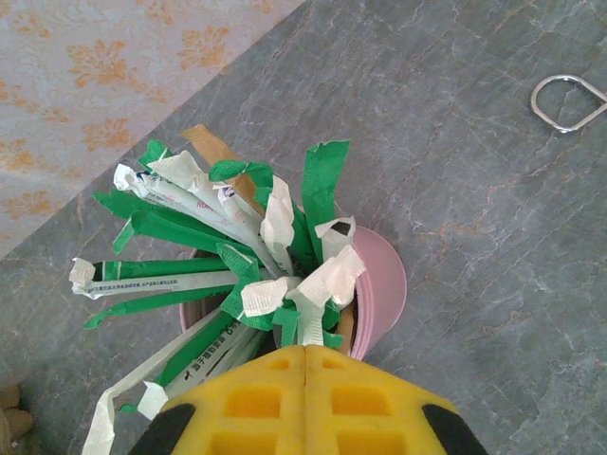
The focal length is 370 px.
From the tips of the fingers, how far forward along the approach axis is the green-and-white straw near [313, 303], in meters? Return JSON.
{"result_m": 0.020}
